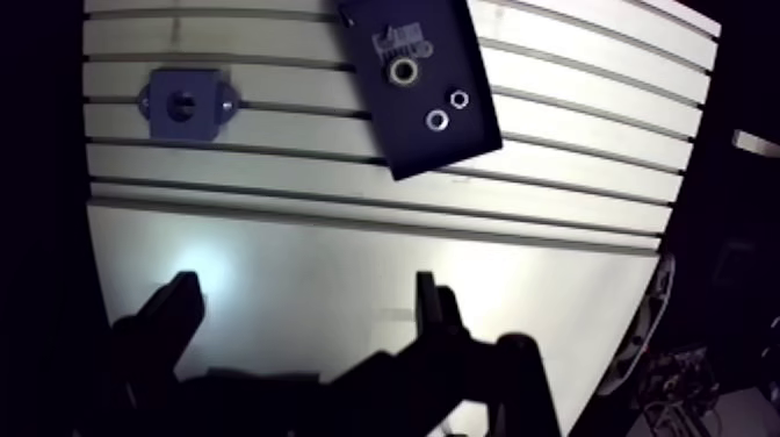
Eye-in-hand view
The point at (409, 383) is 40 cm above the table.
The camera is 48 cm above the table.
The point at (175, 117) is 2 cm above the table.
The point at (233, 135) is 0 cm above the table.
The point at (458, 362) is 39 cm above the table.
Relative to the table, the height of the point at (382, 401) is 41 cm.
